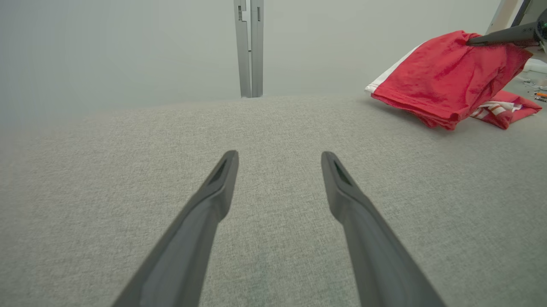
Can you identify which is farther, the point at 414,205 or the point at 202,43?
the point at 202,43

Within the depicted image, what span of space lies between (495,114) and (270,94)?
0.573 meters

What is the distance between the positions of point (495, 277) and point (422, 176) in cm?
10.3

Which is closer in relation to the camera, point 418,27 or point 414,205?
point 414,205

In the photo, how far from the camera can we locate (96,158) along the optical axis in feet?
0.768

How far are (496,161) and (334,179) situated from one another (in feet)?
0.994

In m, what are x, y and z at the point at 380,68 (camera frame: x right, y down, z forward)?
(0.410, -0.299, 0.787)

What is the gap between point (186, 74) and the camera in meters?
0.629

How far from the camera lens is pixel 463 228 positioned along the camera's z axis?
17.7 cm

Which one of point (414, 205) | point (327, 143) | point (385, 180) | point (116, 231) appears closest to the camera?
point (116, 231)

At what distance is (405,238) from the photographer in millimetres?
169

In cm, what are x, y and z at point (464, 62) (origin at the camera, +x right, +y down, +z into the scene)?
(27.9, -12.2, 28.9)

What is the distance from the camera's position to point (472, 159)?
251 mm

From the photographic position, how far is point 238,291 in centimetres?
13.7

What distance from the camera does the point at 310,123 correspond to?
30.9 centimetres

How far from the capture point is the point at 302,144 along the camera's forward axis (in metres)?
0.262

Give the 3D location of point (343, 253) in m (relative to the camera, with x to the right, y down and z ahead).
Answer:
(0.054, 0.083, 0.158)

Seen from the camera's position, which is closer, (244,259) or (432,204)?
(244,259)

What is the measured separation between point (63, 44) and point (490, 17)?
4.815ft

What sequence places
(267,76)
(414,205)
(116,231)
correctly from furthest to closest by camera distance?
(267,76) > (414,205) > (116,231)

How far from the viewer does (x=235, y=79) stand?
678 millimetres

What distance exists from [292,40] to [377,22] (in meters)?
0.302

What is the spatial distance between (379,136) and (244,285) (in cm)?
24.5
